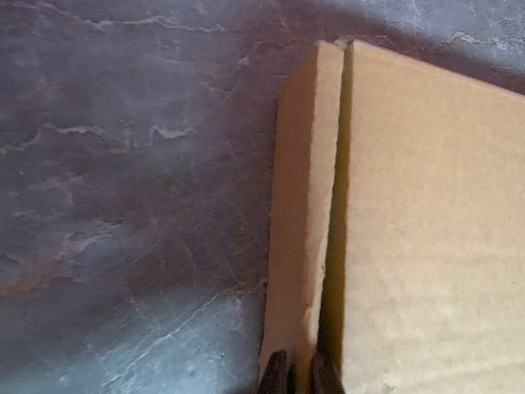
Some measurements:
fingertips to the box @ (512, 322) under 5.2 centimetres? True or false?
False.
